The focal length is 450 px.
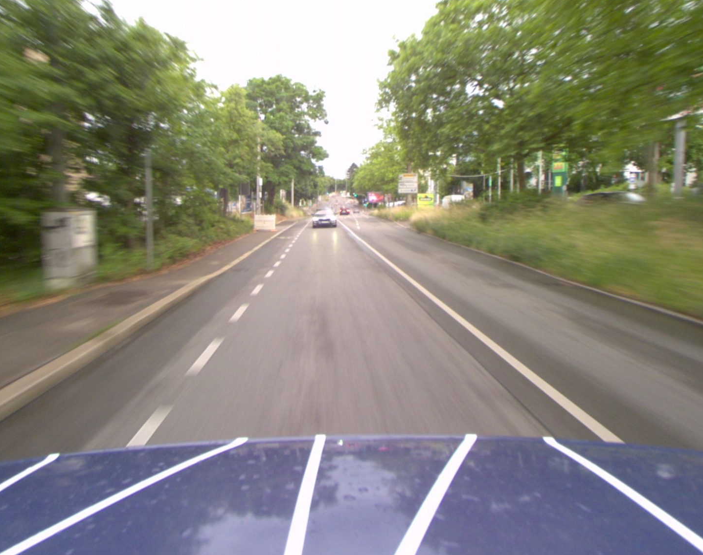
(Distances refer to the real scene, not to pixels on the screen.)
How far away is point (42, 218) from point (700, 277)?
1185cm

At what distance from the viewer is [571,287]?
9820 mm

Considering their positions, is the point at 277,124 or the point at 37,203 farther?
the point at 277,124

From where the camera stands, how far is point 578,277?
10.2 meters

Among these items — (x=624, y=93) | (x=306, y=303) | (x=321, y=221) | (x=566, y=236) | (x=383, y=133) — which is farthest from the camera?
(x=383, y=133)

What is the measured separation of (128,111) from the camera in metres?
8.80

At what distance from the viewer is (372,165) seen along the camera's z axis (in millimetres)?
57899

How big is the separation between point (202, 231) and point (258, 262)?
4.73m

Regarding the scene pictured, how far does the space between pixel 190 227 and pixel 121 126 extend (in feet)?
23.9

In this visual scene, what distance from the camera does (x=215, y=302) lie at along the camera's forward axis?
837 cm

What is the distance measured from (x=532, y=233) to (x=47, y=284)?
12.6 meters

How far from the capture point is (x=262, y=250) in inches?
685

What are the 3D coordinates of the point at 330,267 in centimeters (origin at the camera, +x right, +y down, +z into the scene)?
(-62, -29, 1216)

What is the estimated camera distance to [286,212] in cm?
5514

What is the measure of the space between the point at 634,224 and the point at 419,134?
646 inches

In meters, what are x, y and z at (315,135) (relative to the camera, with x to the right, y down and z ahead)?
(-4.21, -15.94, 48.12)

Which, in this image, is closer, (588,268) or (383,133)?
(588,268)

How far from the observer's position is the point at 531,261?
11.8 m

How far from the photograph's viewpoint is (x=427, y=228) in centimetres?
2454

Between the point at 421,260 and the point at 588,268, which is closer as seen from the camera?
the point at 588,268

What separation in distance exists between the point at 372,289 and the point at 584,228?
7.36 metres

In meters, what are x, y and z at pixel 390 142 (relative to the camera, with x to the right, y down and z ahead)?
(4.18, -15.19, 48.79)

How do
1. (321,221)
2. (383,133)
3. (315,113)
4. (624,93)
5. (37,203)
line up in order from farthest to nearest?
(383,133), (315,113), (321,221), (624,93), (37,203)
